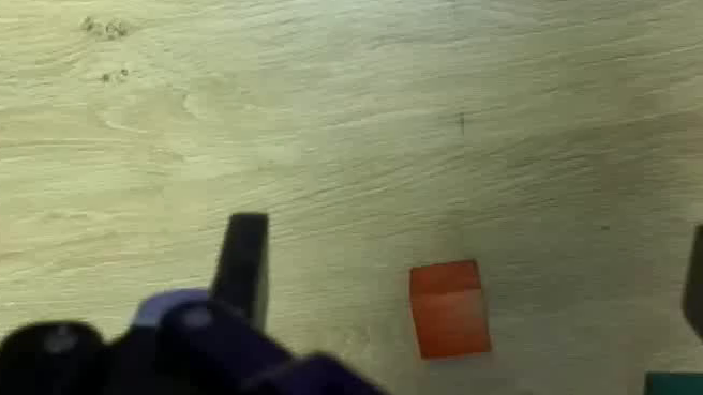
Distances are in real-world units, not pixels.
Between the spot at (69, 290) and the spot at (286, 187), the distance is 15.5 centimeters.
The camera is separated from the spot at (286, 187) by 45.1 centimeters.
The straight-line distance between the spot at (131, 192) and the spot at (397, 38) is 17.9 centimeters.
The spot at (131, 192) has a depth from the camera of 45.9 centimeters.
The range from the camera to the spot at (9, 33) is 43.4 centimeters.
